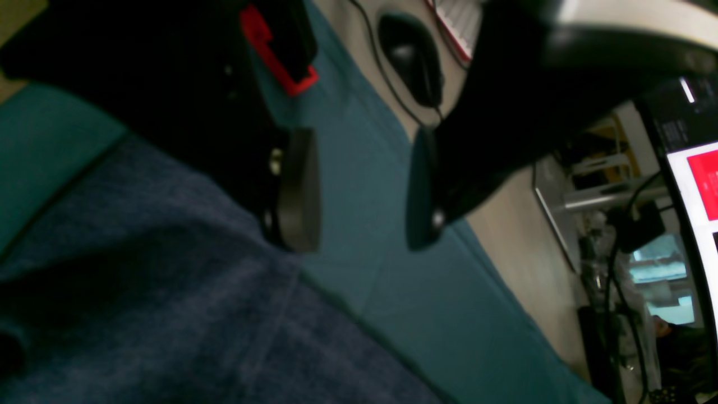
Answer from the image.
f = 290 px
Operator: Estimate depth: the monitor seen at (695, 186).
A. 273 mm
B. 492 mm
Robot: B. 492 mm
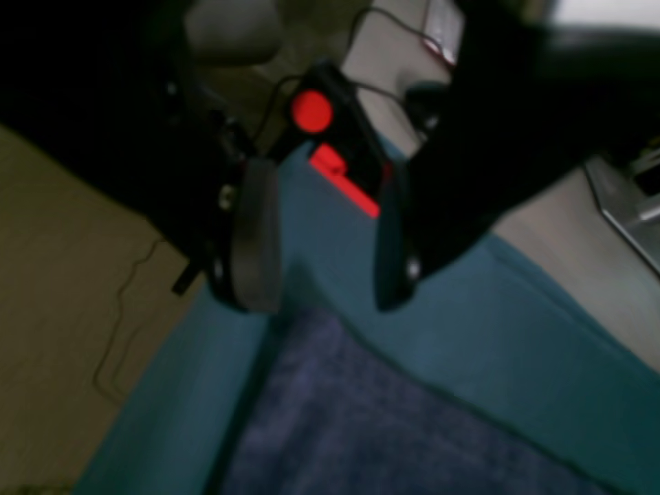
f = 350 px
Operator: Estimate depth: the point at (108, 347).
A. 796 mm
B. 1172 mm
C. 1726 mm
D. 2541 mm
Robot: A. 796 mm
